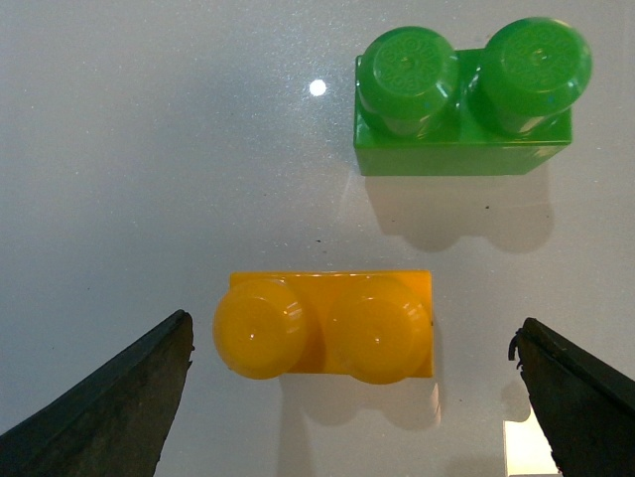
Operator: what in-plane offset gets the end effector aligned with the yellow block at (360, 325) in the wrist cam view
Measure in centimeters.
Robot: 0.2 centimetres right and 0.2 centimetres up should do it.
Operator: The yellow block is how far from the camera? Measure in centimeters.
Robot: About 10.0 centimetres.
